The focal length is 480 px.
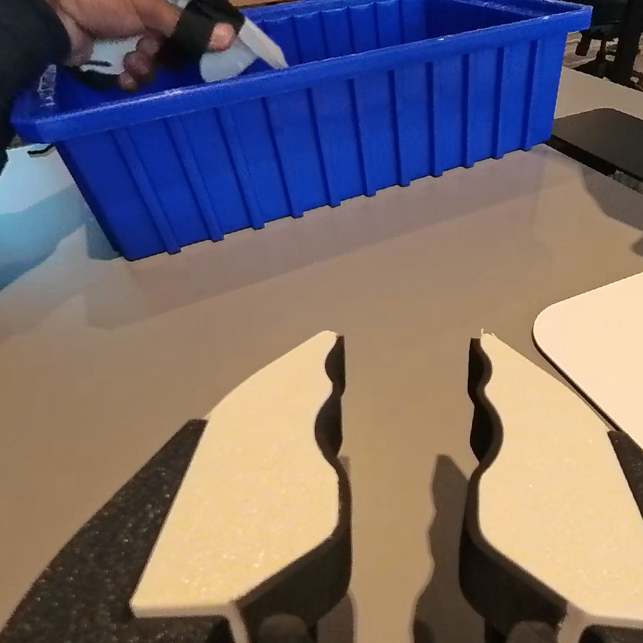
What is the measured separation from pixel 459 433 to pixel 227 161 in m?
0.254

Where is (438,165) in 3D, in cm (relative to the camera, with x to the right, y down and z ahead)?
(10.5, -13.0, 41.3)

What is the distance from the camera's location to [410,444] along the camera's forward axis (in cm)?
21.0

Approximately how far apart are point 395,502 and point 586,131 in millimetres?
435

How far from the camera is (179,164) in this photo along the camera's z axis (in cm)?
35.4

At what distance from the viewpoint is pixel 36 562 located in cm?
20.4

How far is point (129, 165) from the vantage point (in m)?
0.342

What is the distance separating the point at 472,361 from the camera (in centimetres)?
11.7

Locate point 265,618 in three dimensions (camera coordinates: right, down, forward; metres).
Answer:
(-0.007, 0.040, 0.064)

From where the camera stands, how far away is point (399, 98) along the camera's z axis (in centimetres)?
37.0

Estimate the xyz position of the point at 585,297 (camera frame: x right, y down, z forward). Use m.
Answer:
(0.155, -0.014, 0.259)

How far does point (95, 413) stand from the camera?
0.266m

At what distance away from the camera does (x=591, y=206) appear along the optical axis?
0.343 metres

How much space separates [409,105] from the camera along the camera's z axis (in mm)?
380
